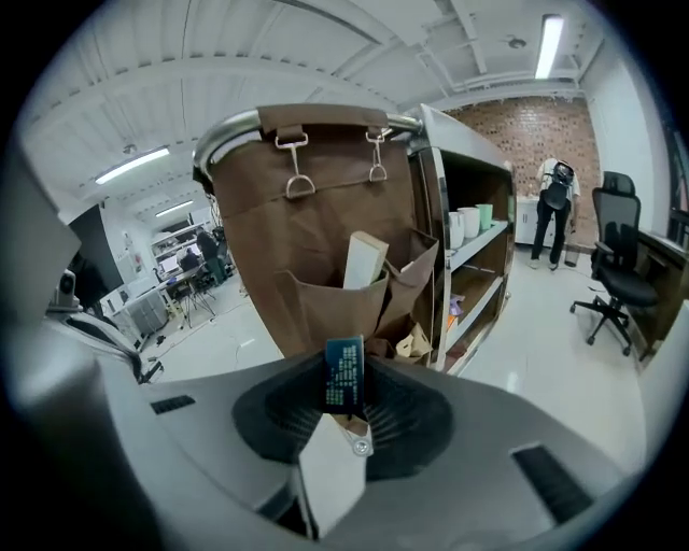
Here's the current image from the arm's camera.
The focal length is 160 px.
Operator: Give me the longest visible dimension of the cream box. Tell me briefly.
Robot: From one end to the other, the cream box is roughly 49 mm.
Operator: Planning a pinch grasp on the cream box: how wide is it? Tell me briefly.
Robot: To fit around the cream box, the fingers should spread 33 mm.
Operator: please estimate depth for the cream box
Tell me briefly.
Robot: In camera coordinates, the cream box has a depth of 139 mm.
